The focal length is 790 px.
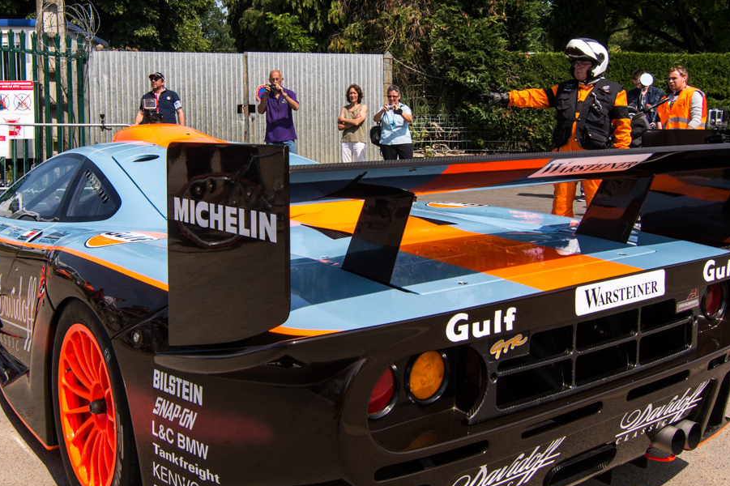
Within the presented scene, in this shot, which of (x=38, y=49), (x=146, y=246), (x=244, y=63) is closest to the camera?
(x=146, y=246)

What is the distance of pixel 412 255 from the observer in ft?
8.08

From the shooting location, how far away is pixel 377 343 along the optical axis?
172cm

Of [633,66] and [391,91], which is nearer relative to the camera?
[391,91]

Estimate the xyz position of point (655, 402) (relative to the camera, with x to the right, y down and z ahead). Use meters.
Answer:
(0.83, 0.46, 2.44)

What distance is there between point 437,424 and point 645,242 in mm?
1316

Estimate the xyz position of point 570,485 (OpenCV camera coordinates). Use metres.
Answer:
(0.55, 0.65, 2.27)

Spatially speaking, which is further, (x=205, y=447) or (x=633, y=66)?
(x=633, y=66)

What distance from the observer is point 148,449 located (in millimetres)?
2056

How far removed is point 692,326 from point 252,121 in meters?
12.0

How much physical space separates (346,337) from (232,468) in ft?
1.45

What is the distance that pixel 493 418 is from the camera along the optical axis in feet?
6.59

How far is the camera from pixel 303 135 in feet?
47.7

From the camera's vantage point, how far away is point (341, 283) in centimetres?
209

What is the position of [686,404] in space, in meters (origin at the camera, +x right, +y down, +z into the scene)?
(1.00, 0.50, 2.64)

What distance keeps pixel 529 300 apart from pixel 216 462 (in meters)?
0.85

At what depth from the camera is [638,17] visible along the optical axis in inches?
1092

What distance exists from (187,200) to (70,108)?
10.4 meters

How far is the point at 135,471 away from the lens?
2239 mm

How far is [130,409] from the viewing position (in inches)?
84.0

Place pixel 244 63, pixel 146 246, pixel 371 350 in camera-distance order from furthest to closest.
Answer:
pixel 244 63, pixel 146 246, pixel 371 350

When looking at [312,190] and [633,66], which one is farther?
[633,66]

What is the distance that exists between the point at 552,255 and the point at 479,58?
13.9m
